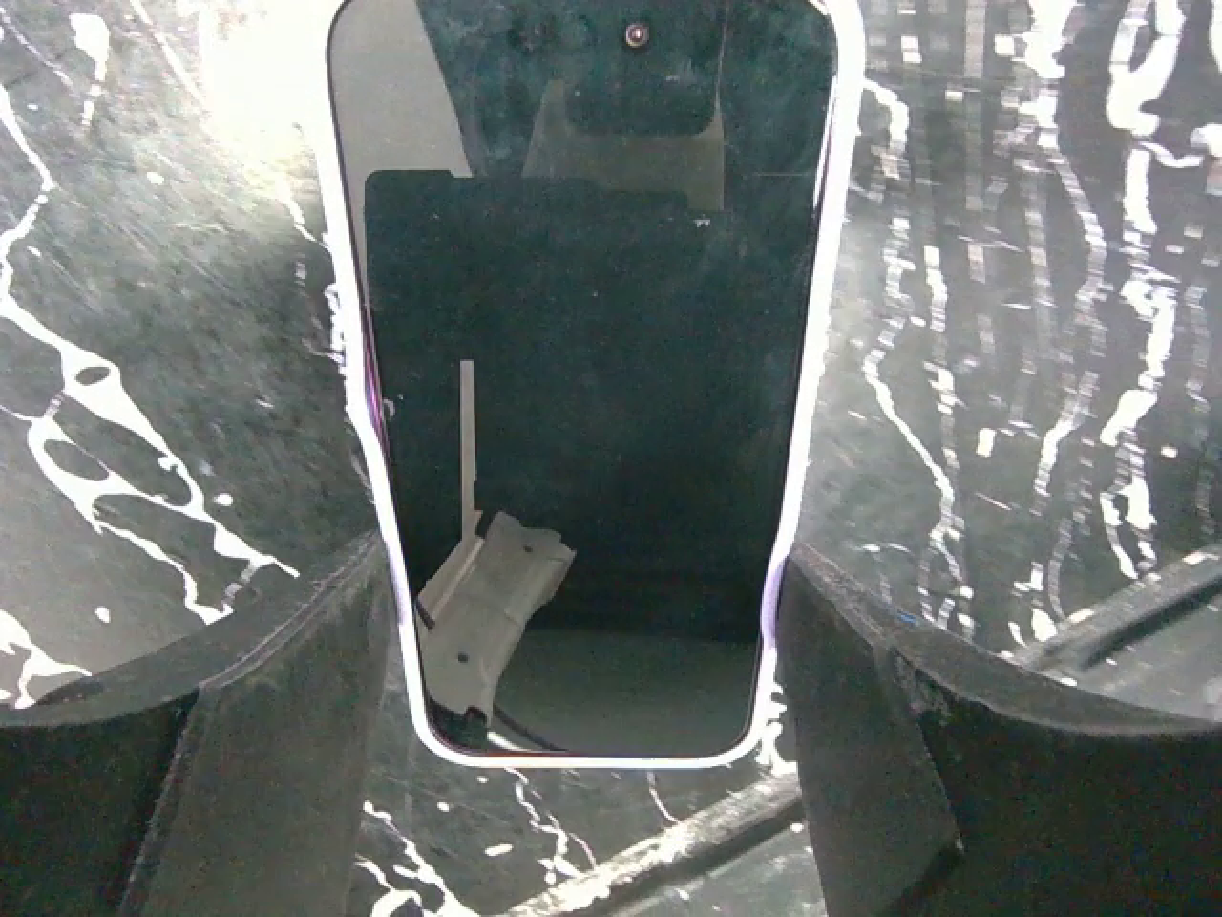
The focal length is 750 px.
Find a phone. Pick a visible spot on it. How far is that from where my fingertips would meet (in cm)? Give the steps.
Where the fingertips would meet: at (587, 556), depth ≈ 14.9 cm
Phone: at (583, 186), depth ≈ 11.8 cm
Ahead = object depth - fingertip depth = 11.8 - 14.9 = -3.1 cm
Right of the fingertips ≈ 0.0 cm
Down from the fingertips ≈ -6.2 cm
Total distance = sqrt(ahead^2 + right^2 + down^2) = sqrt((-3.1)^2 + 0.0^2 + (-6.2)^2) = 6.9 cm
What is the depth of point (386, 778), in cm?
21.0
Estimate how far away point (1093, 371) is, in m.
0.24
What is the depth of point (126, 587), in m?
0.17
